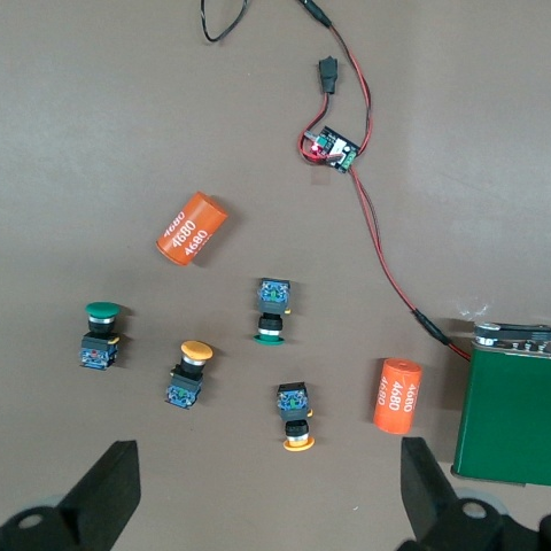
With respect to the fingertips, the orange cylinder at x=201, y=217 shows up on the left side of the frame.
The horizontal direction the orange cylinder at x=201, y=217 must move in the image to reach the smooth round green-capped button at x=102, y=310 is left.
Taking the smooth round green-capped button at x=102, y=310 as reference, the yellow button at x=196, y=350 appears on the right side in the photo.
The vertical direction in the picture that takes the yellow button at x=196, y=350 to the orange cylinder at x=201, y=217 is up.
